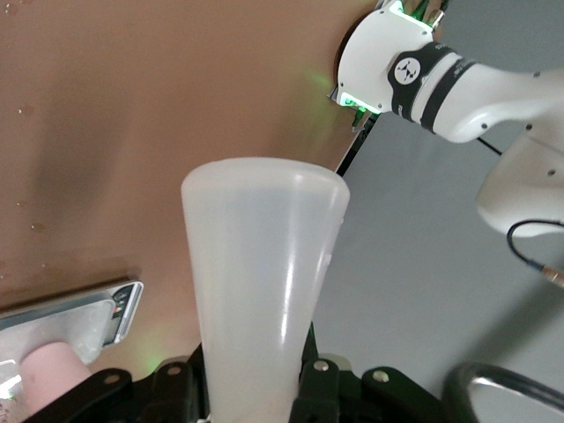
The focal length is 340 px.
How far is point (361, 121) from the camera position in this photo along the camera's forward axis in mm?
746

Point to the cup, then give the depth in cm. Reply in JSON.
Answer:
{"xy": [48, 374], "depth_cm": 40.1}

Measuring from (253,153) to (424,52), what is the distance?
0.984 ft

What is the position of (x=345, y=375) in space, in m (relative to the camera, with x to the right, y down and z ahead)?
(0.021, 0.056, 0.117)

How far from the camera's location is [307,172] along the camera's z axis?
131 mm

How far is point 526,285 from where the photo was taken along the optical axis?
1134mm

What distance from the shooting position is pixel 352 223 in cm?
144.7

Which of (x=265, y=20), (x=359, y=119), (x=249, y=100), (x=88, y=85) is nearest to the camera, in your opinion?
(x=88, y=85)

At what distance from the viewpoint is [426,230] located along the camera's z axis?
1.290 m

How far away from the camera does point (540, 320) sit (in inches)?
44.25

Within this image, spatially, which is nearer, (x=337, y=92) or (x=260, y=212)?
(x=260, y=212)

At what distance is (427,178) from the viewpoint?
126.8 cm

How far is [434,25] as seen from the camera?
0.586 m

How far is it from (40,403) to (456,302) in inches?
50.17

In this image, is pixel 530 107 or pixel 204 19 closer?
pixel 204 19

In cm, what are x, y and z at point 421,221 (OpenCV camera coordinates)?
(52.4, 3.3, 129.6)

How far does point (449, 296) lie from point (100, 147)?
1.278m

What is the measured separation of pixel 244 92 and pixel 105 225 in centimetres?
25.6
